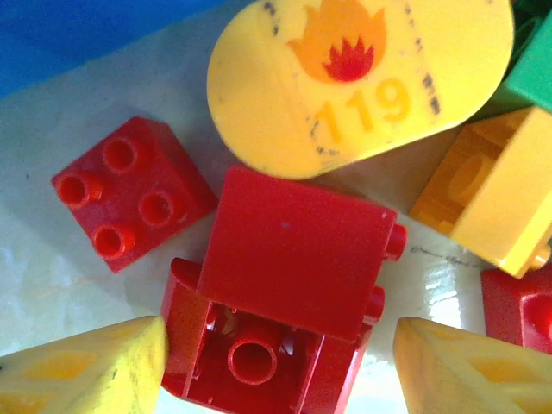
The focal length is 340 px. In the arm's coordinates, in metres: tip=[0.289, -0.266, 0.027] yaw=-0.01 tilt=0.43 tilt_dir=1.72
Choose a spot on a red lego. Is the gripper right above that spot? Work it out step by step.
Red lego: at (134, 190)
Where the gripper would land: (279, 312)
Offset right in the picture ≈ -0.037 m
Offset up in the picture ≈ 0.035 m
Picture right, in the arm's axes = (cos(yaw), sin(yaw)) = (cos(-0.01), sin(-0.01)) = (1.000, -0.010)
Picture up, in the arm's axes = (-sin(yaw), cos(yaw)) = (0.010, 1.000)
Move = offset right * picture right + offset up * picture up = -0.037 * (1.000, -0.010) + 0.035 * (0.010, 1.000) = (-0.037, 0.035) m
New position = tip + move = (0.289, -0.266) + (-0.037, 0.035) = (0.252, -0.231) m
Length of the move = sqrt((-0.037)^2 + 0.035^2) = 0.051 m
Lined up (within 0.02 m)? 0.051 >= 0.02, so no
